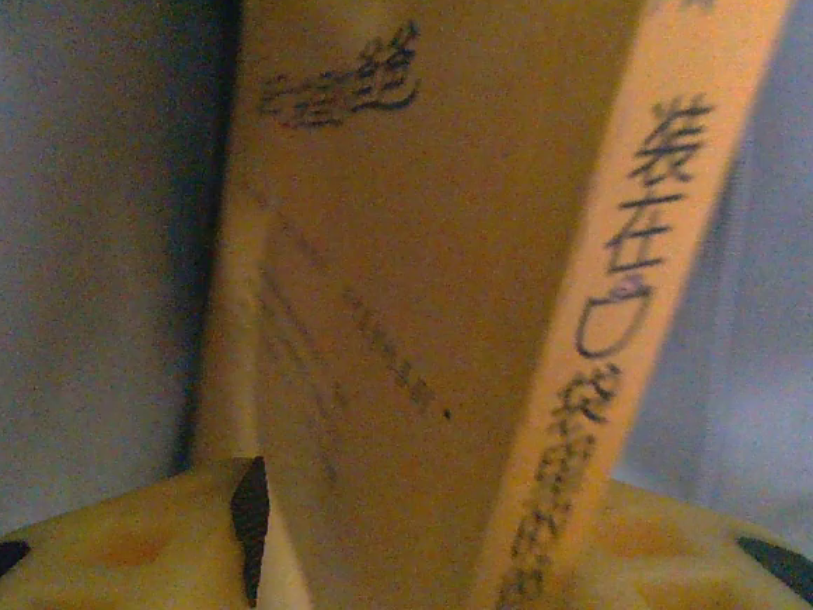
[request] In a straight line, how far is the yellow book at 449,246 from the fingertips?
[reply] roughly 5.4 centimeters
